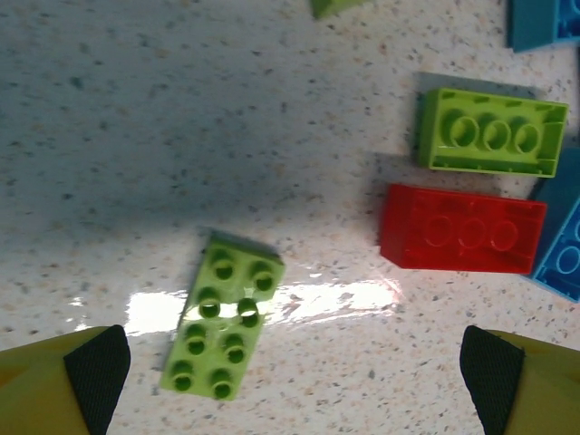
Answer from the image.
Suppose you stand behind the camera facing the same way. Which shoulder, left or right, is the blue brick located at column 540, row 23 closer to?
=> right
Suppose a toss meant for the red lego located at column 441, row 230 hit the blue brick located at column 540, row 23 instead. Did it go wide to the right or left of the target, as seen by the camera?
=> right
